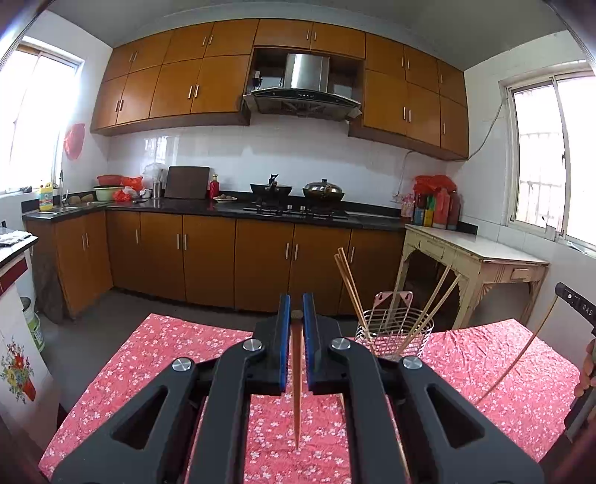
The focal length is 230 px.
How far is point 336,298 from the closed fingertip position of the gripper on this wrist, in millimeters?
1538

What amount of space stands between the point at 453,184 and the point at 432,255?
118.6 centimetres

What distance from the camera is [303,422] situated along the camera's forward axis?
268 mm

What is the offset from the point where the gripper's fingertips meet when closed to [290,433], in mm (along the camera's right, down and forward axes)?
(-10, 240, 115)

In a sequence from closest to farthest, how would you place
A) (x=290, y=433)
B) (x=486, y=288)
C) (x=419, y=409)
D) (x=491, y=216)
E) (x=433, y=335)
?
(x=419, y=409)
(x=290, y=433)
(x=433, y=335)
(x=486, y=288)
(x=491, y=216)

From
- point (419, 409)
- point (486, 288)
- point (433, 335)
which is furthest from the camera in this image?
point (486, 288)

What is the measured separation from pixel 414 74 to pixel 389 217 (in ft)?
4.412

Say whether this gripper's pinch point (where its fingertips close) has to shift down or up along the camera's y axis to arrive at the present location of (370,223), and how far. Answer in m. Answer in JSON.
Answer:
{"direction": "up", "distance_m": 0.168}

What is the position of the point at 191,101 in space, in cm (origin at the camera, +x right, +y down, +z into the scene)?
(-80.6, -107.1, 136.9)

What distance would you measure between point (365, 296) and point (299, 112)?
154.2 cm

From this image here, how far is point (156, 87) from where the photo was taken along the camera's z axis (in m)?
1.299

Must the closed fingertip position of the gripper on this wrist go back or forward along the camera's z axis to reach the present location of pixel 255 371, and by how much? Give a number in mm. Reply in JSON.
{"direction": "back", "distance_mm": 64}

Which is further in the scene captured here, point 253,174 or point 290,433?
point 253,174

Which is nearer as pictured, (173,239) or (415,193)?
(173,239)

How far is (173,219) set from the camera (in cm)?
138.4

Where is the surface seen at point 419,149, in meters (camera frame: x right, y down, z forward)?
(1.130, -0.858, 1.799)

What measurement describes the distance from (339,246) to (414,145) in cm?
117.1

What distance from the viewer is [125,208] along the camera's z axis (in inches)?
52.72

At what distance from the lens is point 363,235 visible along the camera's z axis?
4.869 feet

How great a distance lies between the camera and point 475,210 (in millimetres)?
1547

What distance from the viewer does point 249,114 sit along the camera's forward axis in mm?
1686

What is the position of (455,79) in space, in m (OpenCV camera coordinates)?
(1.525, -1.573, 1.384)

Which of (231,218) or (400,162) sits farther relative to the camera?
(400,162)

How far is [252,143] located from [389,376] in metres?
2.024

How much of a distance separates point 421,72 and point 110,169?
3189 millimetres

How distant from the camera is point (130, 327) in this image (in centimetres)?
112.0

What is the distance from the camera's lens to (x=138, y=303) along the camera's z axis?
1.410 m
